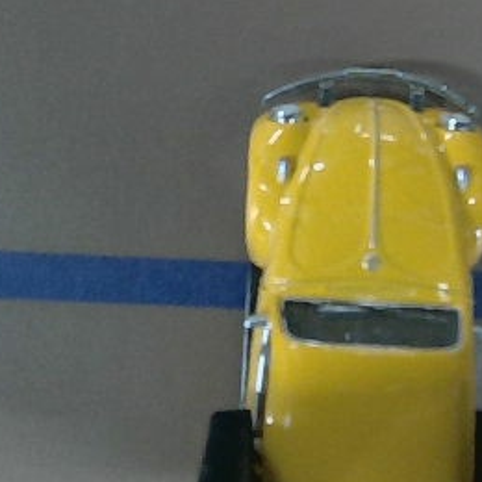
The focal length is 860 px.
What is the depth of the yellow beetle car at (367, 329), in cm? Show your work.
Actual size: about 3.8 cm
Edge pixels: (248, 327), (472, 331)
Apparent size = sqrt((472 - 248)^2 + (331 - 327)^2) = 224 px
Depth = focal length * actual size / apparent size = 860 * 3.8 / 224 = 14.6 cm
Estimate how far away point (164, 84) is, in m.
0.19
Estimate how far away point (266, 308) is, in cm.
14.6
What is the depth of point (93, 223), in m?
0.19
